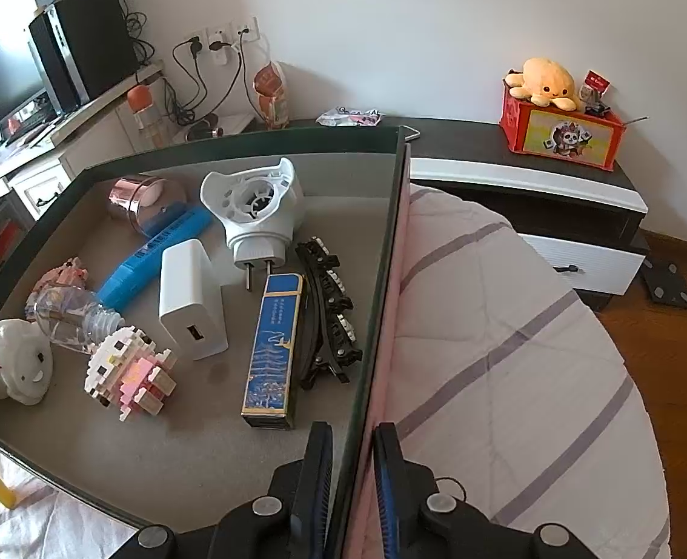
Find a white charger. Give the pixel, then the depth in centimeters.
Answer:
(190,301), 15.7 centimeters

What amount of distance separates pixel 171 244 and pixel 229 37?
1.08 metres

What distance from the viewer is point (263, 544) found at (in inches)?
2.42

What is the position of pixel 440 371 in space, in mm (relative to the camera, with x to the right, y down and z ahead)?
(44, 41, 163)

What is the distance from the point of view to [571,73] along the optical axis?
2.814 feet

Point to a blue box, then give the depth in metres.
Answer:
(272, 344), 0.165 metres

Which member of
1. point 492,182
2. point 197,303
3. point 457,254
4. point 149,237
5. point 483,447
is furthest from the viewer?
point 492,182

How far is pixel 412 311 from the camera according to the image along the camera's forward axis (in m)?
0.19

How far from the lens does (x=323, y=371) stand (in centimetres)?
16.3

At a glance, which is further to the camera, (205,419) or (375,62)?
(375,62)

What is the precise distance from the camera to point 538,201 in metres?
0.89

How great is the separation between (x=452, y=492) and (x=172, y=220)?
24.7cm

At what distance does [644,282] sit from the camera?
1.06m

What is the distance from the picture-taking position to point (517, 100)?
0.82 metres

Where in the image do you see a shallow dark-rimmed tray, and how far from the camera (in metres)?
[54,211], 0.243 metres

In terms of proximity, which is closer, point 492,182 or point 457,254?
point 457,254

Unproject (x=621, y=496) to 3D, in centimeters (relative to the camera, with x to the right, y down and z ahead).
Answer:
(12.3, 8.8, 10.8)

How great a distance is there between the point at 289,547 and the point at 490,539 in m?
0.04

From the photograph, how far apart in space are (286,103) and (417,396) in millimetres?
1142

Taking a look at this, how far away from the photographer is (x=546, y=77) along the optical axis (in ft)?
2.45

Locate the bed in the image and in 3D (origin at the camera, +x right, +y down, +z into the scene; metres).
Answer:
[509,362], at (0.079, 0.037, 0.162)
